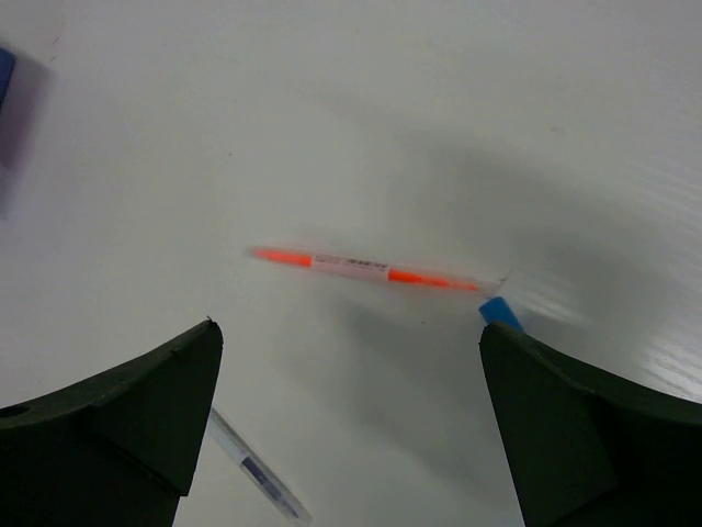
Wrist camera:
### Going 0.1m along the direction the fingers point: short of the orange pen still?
no

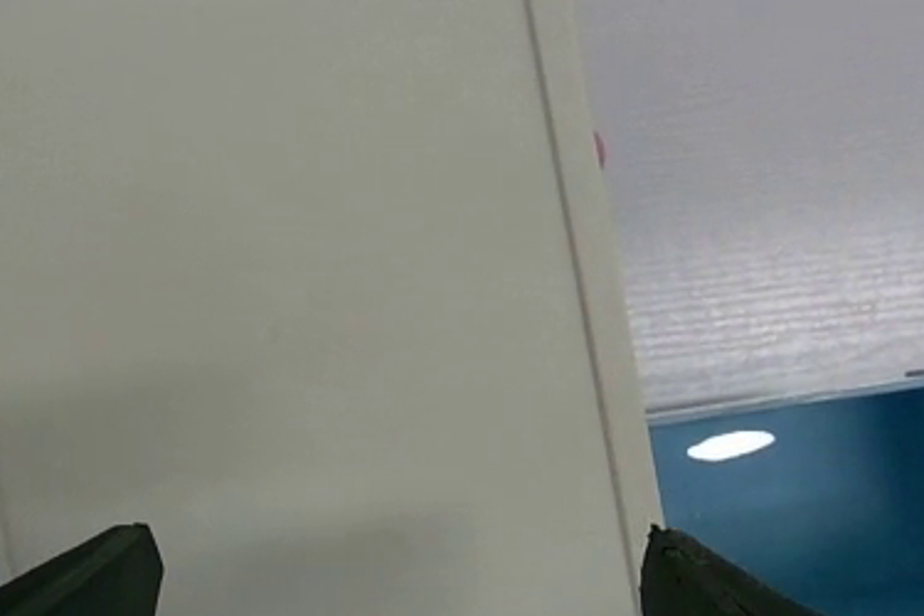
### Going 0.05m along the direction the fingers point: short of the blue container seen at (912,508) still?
yes

